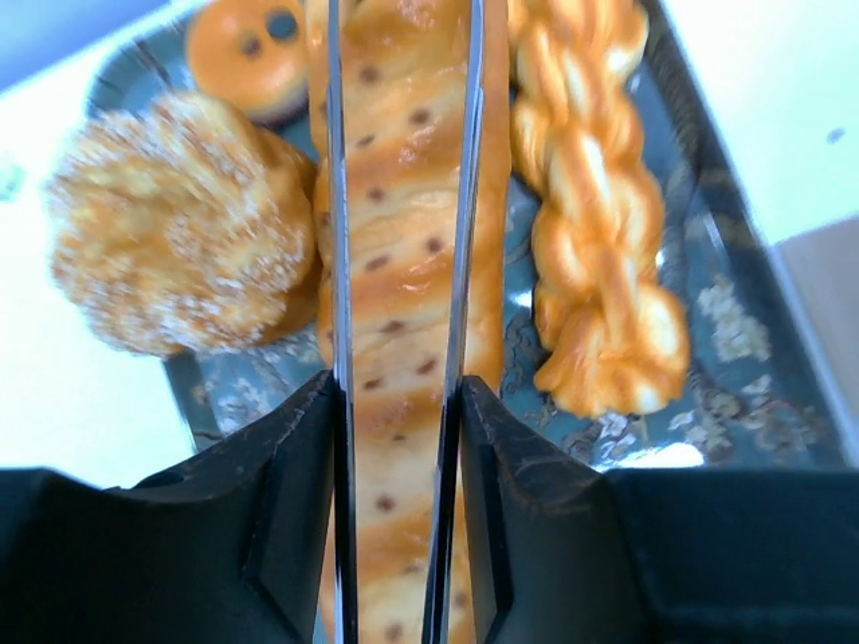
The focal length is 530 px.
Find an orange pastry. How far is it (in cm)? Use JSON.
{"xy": [180, 201], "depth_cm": 24.0}
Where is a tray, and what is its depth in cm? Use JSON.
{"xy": [749, 409], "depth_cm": 25.6}
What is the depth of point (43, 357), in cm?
32.7
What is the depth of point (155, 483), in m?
0.07
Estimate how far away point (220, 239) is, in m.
0.21
